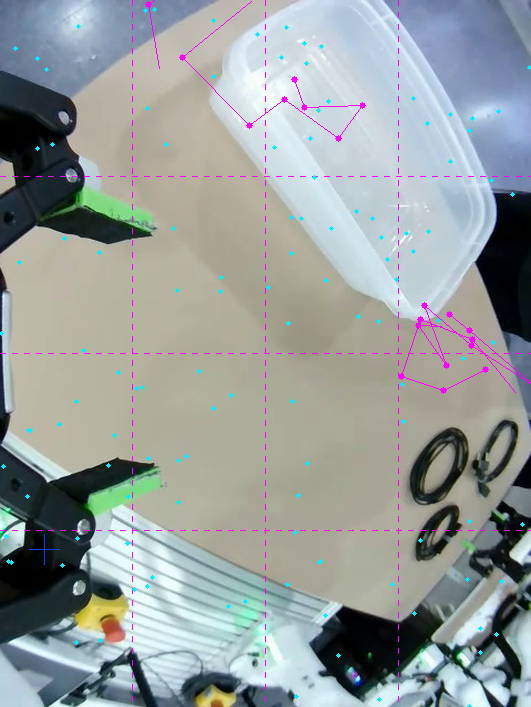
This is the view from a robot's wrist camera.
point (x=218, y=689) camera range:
77.3 centimetres
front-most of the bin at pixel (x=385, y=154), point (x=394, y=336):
The bin at pixel (x=385, y=154)
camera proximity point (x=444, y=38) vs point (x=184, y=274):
Point (x=184, y=274)
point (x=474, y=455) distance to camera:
73.6 centimetres
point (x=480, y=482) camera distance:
77.1 centimetres
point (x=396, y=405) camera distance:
57.6 centimetres
